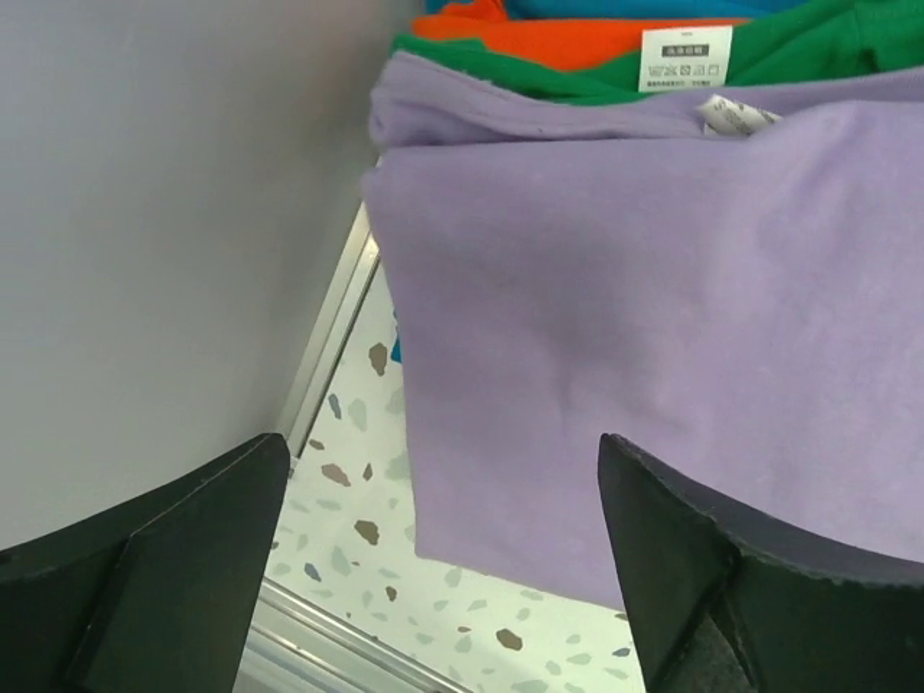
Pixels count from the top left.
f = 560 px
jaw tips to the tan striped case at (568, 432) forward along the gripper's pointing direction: Not in frame
lavender t-shirt (x, y): (650, 332)
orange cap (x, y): Not in frame
metal rail (x, y): (325, 348)
